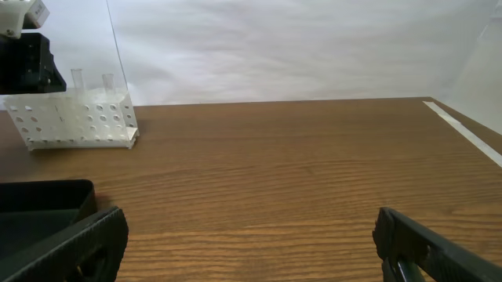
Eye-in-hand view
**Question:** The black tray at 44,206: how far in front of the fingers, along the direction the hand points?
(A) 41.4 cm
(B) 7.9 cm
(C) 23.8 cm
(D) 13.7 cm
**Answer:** (D)

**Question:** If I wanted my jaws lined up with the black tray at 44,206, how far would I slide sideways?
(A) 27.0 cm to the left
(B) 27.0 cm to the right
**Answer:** (A)

